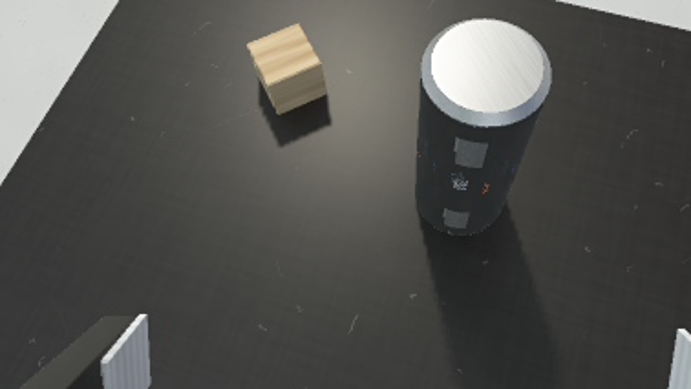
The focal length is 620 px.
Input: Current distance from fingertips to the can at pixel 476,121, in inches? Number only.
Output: 5.3
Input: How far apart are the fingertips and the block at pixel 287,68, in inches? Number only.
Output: 10.8
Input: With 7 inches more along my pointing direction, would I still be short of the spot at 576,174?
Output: yep
